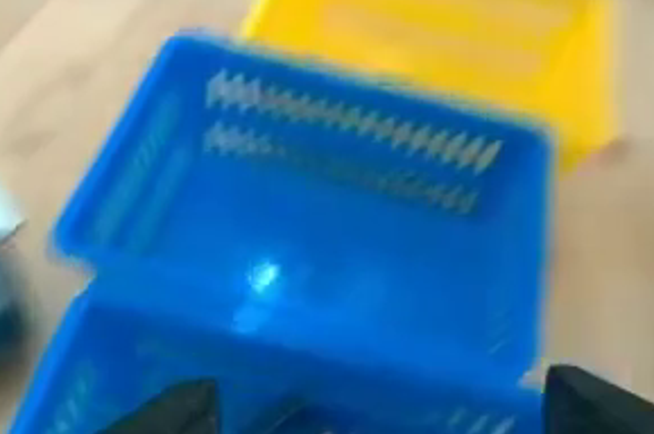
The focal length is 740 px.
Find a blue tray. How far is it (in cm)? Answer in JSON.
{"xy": [297, 188], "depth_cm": 32.2}
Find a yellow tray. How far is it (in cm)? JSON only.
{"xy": [453, 21], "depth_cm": 37.1}
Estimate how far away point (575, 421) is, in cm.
9.5
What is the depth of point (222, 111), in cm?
30.4
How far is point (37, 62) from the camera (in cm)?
35.3
